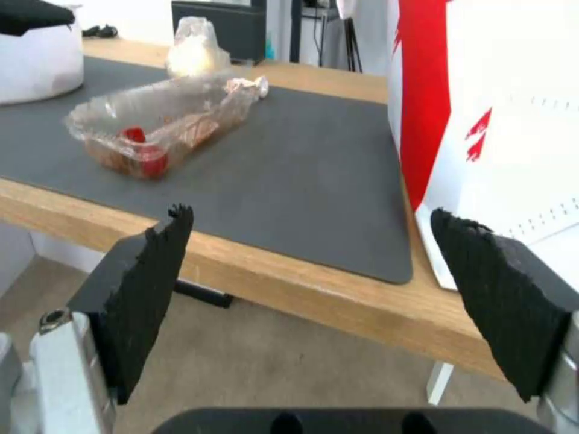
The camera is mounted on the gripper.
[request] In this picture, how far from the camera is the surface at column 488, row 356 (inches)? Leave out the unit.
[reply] 7.5
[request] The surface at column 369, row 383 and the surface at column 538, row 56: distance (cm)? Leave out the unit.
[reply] 104.0
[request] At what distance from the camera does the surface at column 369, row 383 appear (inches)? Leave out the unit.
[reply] 41.2
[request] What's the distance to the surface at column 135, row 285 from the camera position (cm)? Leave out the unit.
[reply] 8.7
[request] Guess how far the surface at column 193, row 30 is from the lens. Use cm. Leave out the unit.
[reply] 48.2
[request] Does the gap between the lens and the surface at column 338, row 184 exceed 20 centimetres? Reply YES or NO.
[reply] YES
